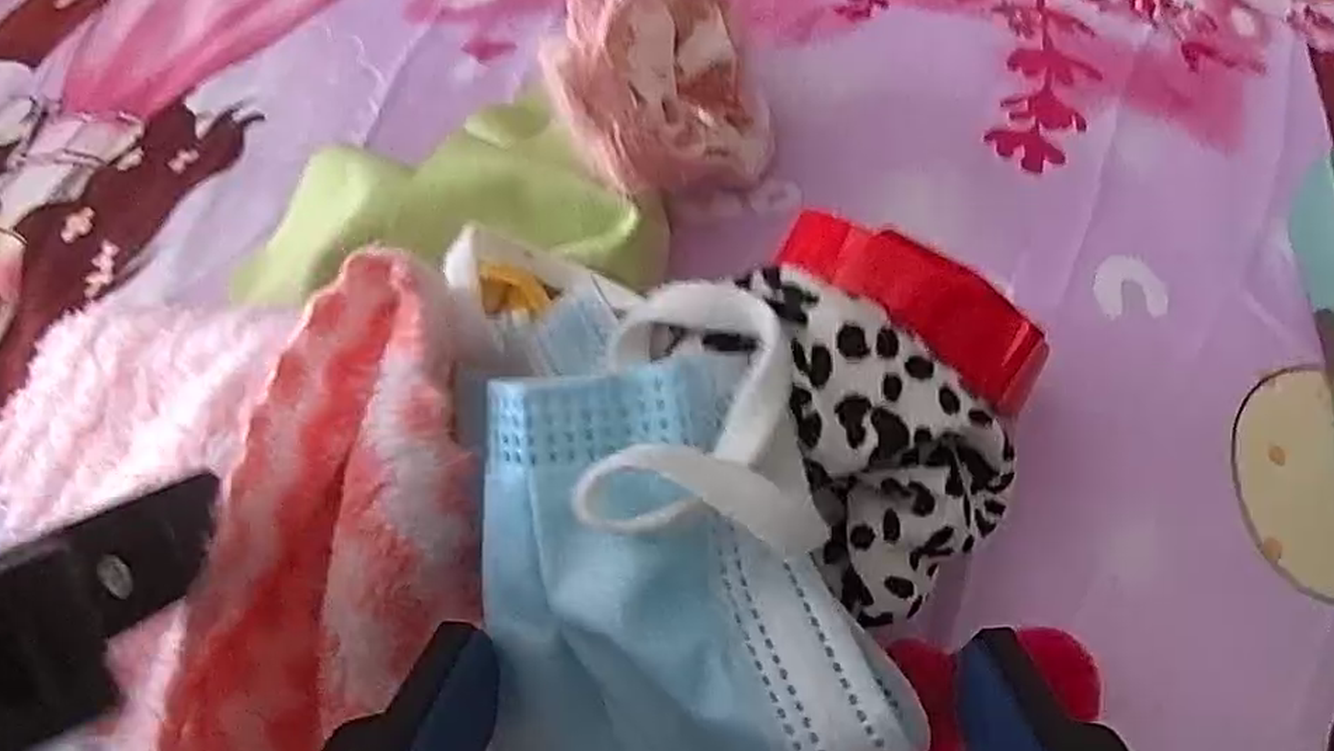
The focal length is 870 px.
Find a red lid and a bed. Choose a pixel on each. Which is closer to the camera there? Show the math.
Red lid: at (915, 291), depth ≈ 14.0 cm
Bed: at (1195, 122), depth ≈ 23.2 cm
Compare the depths: 14.0 < 23.2
Closer: red lid
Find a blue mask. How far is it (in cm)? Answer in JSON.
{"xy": [662, 586], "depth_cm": 10.8}
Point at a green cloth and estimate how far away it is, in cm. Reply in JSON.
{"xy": [480, 207], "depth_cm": 18.5}
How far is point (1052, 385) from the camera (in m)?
0.184
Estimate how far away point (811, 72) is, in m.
0.244
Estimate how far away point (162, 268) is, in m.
0.212
